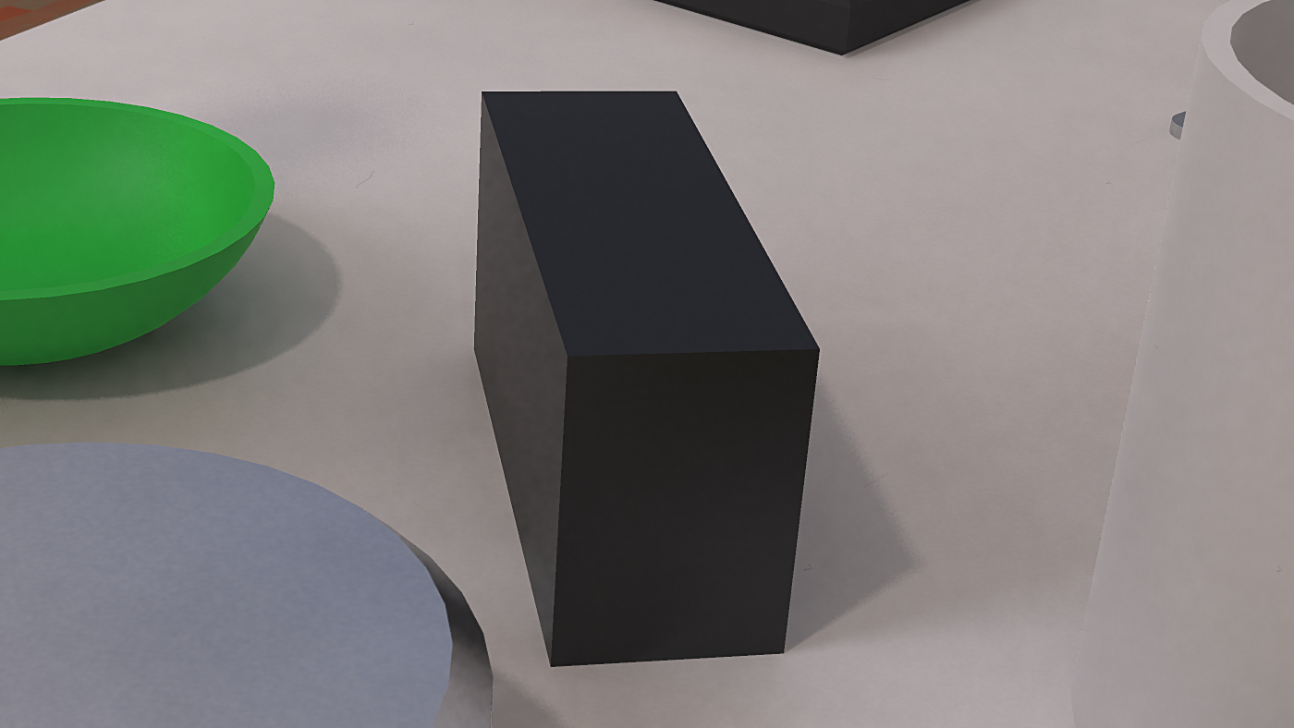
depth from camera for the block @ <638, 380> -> 23.7 cm
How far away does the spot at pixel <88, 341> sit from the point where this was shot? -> 30.0 cm
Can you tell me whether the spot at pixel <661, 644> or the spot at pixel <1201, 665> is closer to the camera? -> the spot at pixel <1201, 665>
